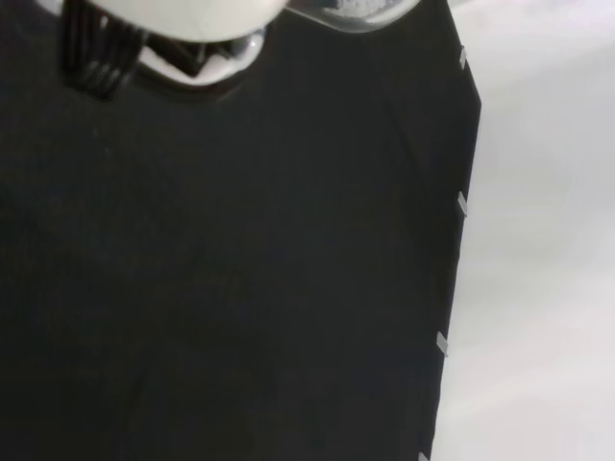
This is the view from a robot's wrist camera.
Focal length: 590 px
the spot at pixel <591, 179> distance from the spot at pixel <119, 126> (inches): 28.7
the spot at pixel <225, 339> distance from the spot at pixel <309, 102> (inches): 9.9
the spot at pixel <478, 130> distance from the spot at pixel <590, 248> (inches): 13.7
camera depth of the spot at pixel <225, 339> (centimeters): 43.4
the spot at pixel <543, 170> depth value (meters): 0.928
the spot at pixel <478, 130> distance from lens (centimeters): 107.1
